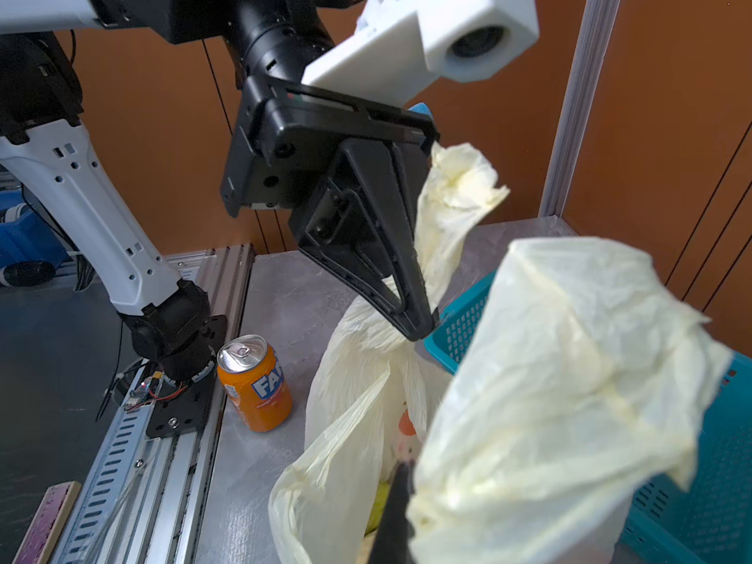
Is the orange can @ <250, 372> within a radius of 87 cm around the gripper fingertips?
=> Yes
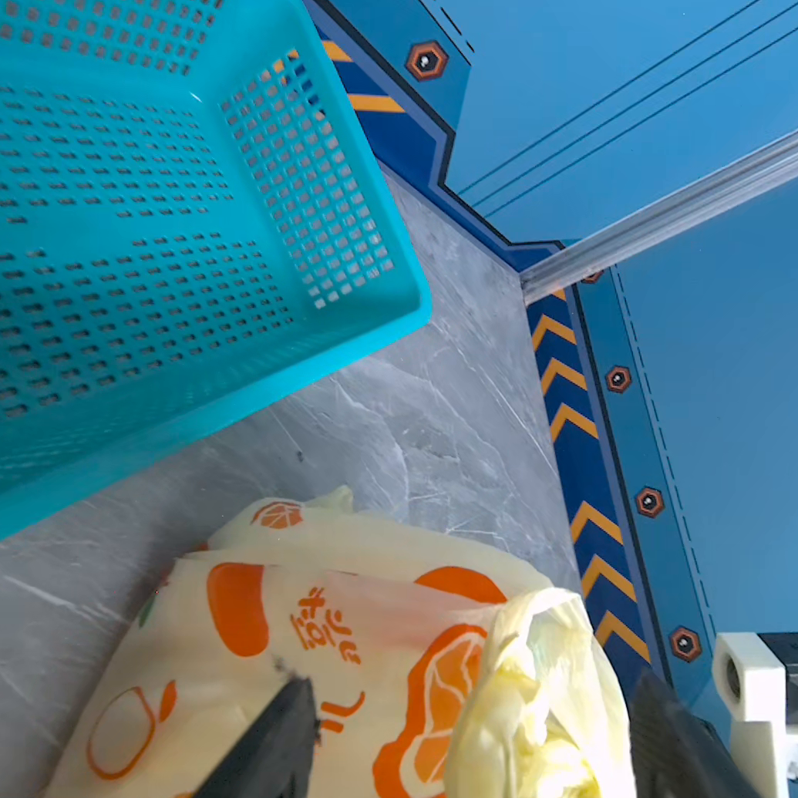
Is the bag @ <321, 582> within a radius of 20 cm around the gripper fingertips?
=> Yes
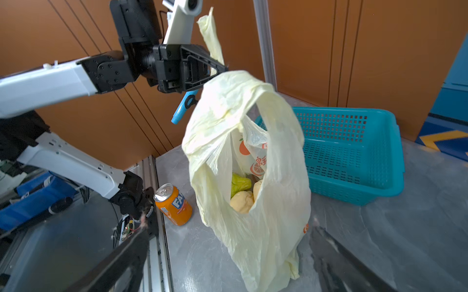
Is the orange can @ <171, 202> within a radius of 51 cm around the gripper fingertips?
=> Yes
